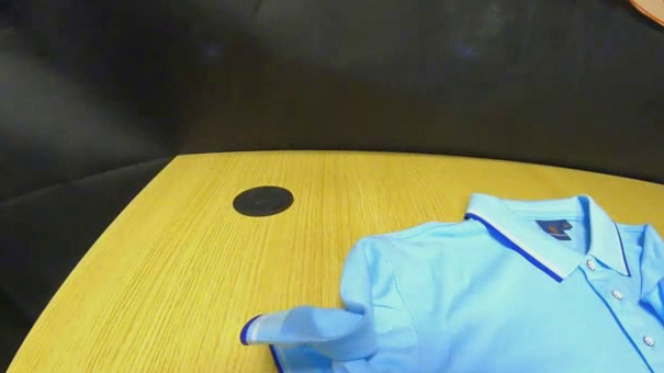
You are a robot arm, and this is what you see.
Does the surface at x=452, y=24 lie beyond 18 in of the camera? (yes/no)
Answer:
No.
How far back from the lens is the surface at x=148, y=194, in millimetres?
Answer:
Approx. 318 mm.
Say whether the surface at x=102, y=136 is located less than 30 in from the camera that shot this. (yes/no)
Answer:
Yes.
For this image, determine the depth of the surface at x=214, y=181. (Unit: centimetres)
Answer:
Approx. 34.3 cm.
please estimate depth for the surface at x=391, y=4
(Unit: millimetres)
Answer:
Approx. 332 mm.
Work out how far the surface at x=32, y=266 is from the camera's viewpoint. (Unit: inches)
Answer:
Approx. 14.2 in.
